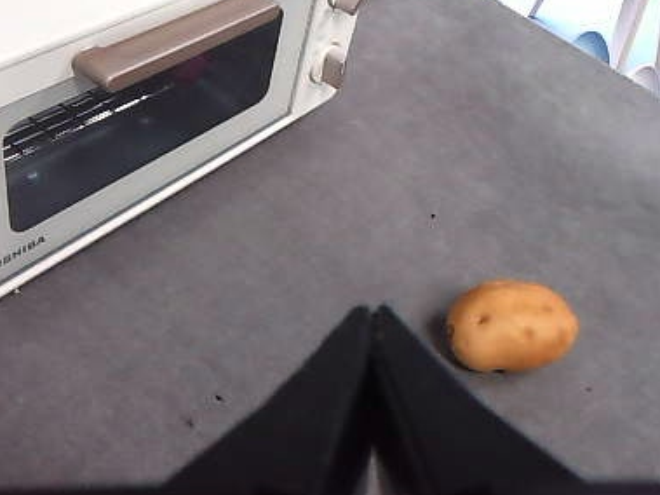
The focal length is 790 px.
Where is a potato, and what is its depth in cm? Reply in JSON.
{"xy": [509, 325], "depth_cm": 53.6}
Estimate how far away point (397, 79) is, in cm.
79.5
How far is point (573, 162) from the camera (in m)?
0.77
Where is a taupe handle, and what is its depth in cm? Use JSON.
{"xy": [115, 67], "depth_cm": 41.3}
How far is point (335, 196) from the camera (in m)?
0.66
